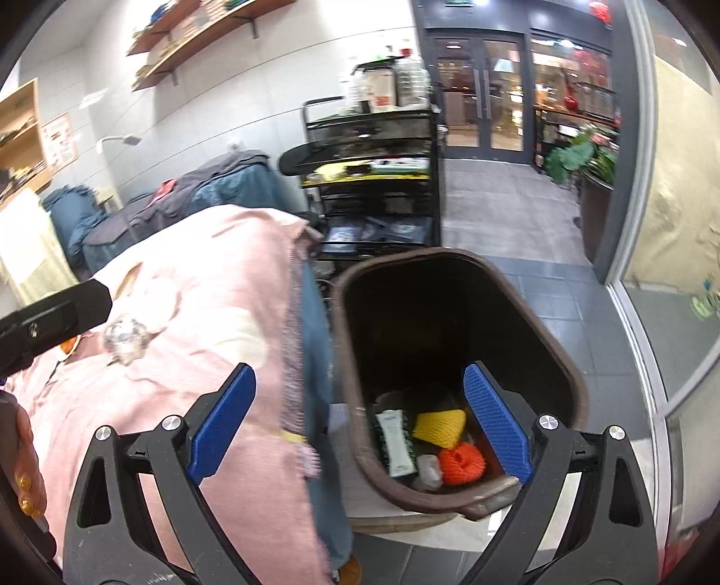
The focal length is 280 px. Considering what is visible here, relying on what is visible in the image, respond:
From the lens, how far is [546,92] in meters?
2.407

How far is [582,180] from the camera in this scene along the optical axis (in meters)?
1.269

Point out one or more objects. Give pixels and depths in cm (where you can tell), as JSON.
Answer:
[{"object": "grey tiled floor", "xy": [540, 297], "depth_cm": 114.2}, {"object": "small crumpled white scrap", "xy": [430, 466], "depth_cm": 36.5}, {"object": "white tube", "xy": [396, 443], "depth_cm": 40.9}, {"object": "yellow foam net", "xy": [439, 423]}, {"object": "black wire cart", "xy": [383, 180]}, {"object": "orange foam net", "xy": [464, 457]}]

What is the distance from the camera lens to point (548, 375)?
0.741 feet

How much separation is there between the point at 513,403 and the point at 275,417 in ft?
0.607

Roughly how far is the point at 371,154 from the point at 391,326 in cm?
54.0

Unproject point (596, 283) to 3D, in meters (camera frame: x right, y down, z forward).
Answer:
(1.298, -0.044, 1.117)

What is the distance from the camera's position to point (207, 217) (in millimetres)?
451

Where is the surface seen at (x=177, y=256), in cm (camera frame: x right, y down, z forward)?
(-28.3, -5.3, 35.7)

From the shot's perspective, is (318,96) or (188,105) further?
(188,105)

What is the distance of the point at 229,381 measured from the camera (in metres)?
0.093

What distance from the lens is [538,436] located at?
0.061 m

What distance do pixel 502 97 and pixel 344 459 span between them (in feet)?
14.468

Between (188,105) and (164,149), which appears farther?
(164,149)

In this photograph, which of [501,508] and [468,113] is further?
[468,113]

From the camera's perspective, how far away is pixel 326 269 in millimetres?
1101

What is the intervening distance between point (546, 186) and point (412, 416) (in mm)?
3330

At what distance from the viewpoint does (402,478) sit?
0.373m
